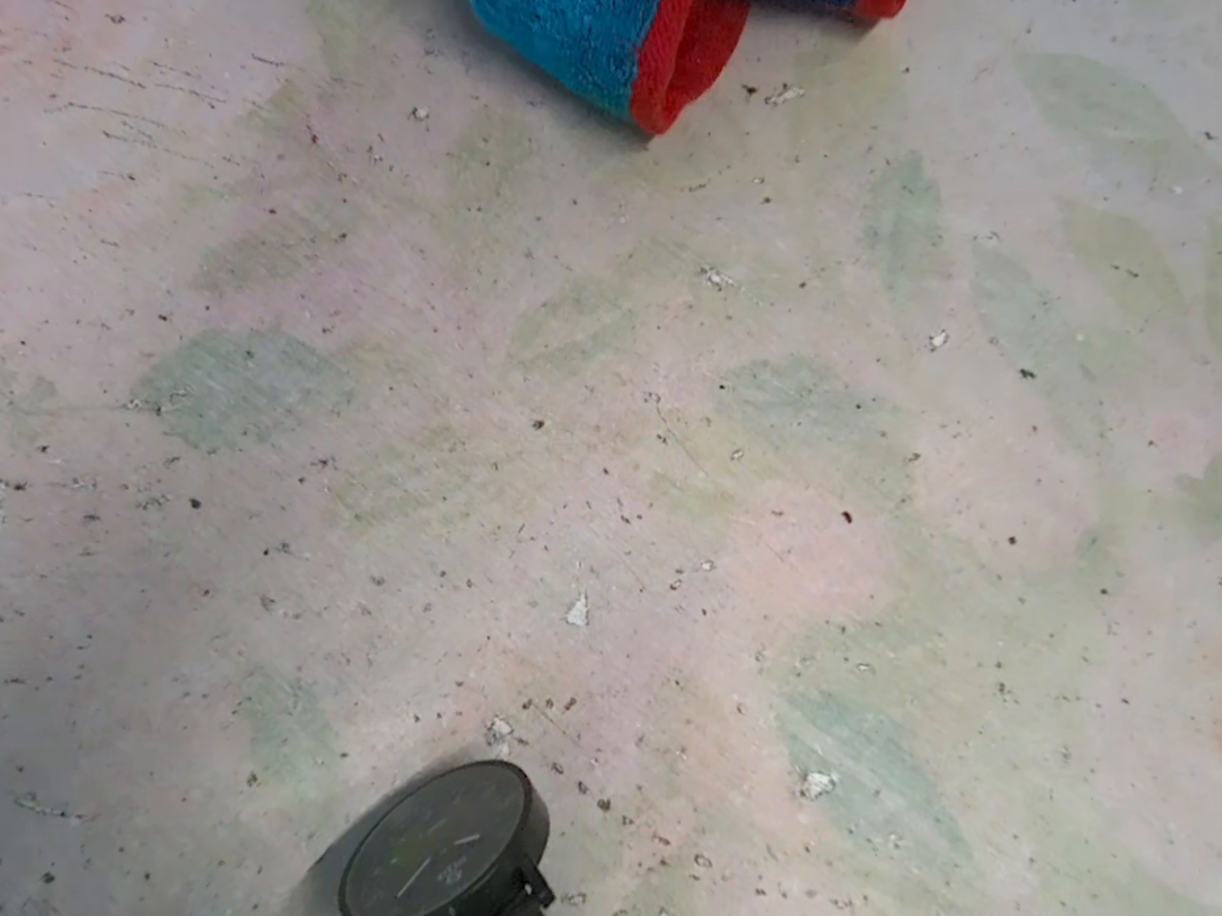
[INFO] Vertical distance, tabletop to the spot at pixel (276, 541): 0 mm.
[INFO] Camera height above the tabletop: 188 mm.
